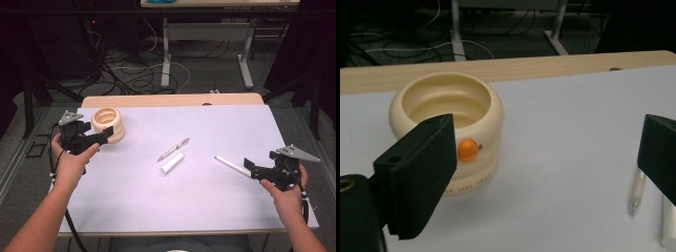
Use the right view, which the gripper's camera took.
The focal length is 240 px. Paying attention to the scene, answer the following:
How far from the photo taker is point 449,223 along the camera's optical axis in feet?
0.798

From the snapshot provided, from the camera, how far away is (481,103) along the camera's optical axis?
25.1 centimetres

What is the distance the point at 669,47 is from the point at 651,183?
39.11 inches

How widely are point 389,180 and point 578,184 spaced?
256mm

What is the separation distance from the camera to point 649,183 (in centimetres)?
29.5

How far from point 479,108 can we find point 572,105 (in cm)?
18.8

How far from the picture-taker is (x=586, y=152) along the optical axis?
320 millimetres

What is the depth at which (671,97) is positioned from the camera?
0.430 m

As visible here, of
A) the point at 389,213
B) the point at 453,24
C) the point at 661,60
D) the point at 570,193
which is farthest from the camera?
the point at 453,24

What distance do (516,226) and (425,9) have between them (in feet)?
5.247

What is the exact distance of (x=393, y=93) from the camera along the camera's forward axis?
361mm

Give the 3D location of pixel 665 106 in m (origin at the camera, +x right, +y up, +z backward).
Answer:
(0.293, 0.035, -0.408)

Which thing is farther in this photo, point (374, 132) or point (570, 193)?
point (374, 132)

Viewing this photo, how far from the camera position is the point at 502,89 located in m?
0.393

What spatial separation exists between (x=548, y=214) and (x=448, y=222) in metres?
0.105

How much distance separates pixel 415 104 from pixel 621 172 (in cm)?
26.3

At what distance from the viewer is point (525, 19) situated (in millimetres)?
2088

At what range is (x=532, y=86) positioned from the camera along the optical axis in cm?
40.8

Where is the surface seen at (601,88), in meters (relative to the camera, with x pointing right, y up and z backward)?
(0.175, 0.070, -0.425)

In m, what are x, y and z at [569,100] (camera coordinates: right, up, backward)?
(0.103, 0.043, -0.392)

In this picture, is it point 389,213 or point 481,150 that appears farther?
point 481,150

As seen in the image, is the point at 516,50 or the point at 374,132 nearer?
the point at 374,132

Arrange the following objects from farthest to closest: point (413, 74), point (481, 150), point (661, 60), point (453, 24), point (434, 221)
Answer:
point (453, 24), point (661, 60), point (413, 74), point (434, 221), point (481, 150)
